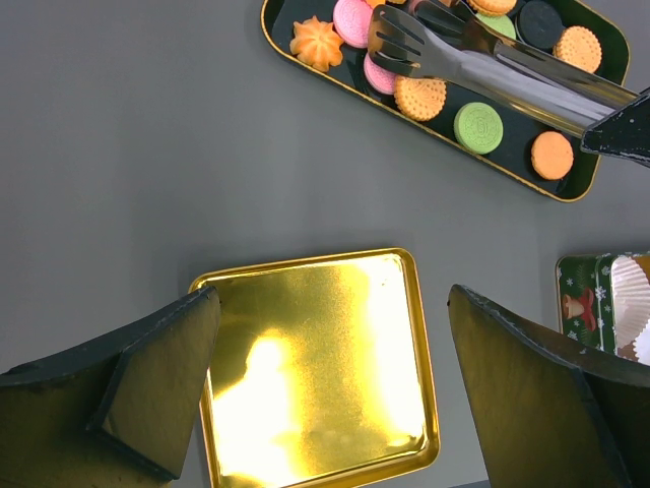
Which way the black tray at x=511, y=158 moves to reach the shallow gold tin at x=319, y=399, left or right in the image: left.
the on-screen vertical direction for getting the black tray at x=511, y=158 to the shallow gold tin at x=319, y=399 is down
